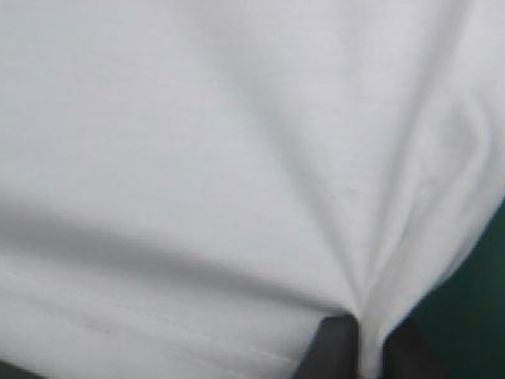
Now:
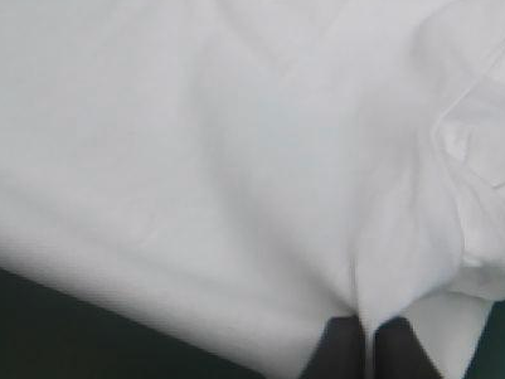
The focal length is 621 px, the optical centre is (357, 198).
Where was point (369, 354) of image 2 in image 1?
on the gripper
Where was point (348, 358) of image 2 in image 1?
on the gripper
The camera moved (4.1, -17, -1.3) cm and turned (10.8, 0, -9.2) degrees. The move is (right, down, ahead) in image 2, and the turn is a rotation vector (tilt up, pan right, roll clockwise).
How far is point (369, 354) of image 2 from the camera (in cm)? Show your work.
Same point in image 1: it moves with the camera, so can't triangulate
Estimated depth ≈ 10.8 cm
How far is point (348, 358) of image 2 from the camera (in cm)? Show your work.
Same point in image 1: it moves with the camera, so can't triangulate
Estimated depth ≈ 10.0 cm
